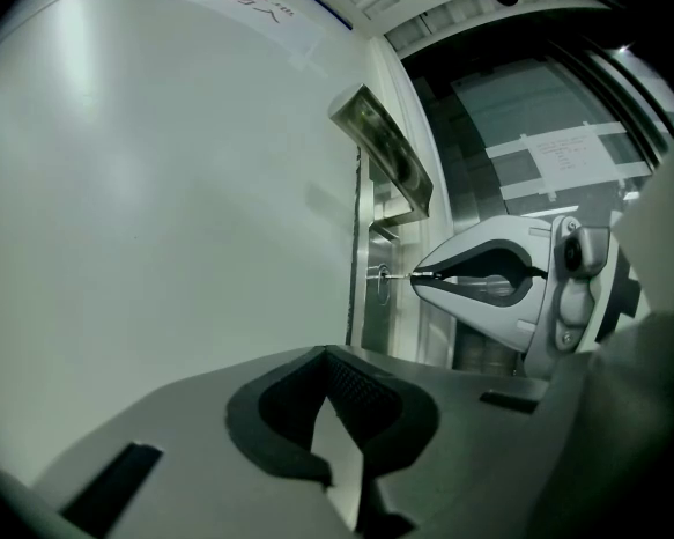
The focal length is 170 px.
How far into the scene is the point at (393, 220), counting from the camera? Depth: 16.7 cm.
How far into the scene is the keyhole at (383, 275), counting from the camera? I'd say 16.7 cm.
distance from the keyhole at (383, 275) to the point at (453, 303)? Approximately 6.8 cm.
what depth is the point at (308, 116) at Approximately 12.9 cm.
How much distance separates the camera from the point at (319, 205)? Its depth is about 13.4 cm.
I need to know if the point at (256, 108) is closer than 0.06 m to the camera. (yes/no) No.
